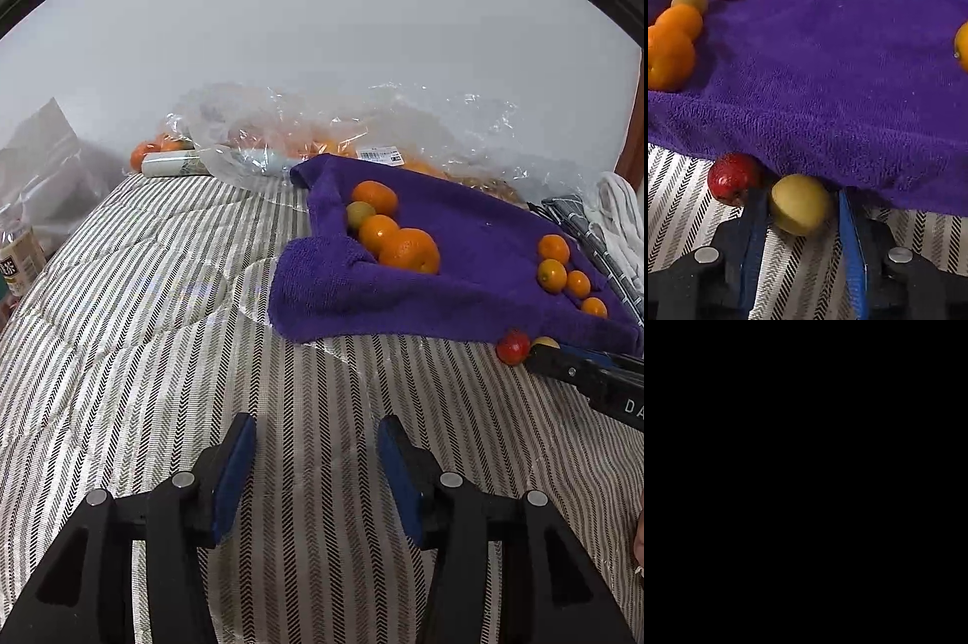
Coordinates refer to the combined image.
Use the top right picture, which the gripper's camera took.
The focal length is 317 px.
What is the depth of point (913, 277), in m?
0.07
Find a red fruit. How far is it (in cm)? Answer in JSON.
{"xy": [733, 179], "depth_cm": 12.1}
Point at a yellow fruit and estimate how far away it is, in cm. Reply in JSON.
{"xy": [800, 205], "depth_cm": 11.1}
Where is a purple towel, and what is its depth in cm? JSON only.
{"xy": [848, 74], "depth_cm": 16.4}
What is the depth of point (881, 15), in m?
0.19
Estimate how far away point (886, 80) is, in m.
0.16
